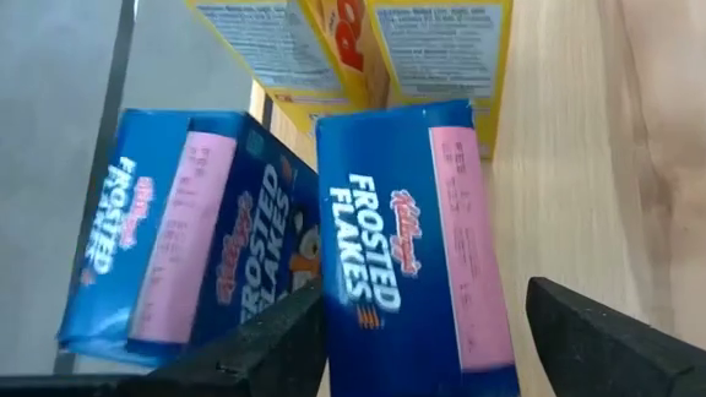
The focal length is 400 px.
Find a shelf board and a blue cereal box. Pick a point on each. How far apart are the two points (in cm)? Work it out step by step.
Shelf board: at (588, 147), depth: about 20.9 cm
Blue cereal box: at (414, 251), depth: about 8.8 cm
Difference in the image plane: about 10.9 cm
Depth difference = 20.9 - 8.8 = 12.1 cm
Distance = sqrt(difference in the image plane^2 + depth difference^2) = sqrt(10.9^2 + 12.1^2) = 16.3 cm
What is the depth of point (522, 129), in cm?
21.8
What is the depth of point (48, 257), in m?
1.315
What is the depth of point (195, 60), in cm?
138.6
